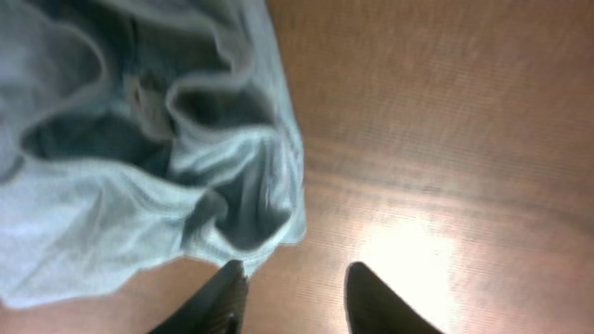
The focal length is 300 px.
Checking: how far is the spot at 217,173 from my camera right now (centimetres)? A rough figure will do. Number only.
15
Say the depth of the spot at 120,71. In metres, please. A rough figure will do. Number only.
0.12
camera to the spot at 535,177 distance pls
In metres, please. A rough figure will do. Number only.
0.17
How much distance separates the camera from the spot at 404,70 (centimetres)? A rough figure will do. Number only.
16
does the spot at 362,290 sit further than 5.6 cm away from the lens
yes
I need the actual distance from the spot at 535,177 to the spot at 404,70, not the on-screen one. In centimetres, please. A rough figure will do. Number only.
10
